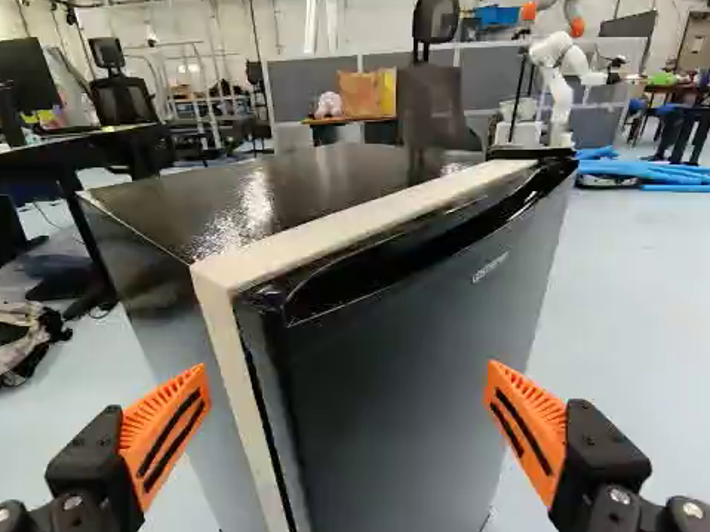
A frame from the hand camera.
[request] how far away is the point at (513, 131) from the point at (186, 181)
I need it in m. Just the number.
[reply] 3.01
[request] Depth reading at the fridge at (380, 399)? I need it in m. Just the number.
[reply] 0.25
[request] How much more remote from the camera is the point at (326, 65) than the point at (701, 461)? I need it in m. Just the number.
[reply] 2.40
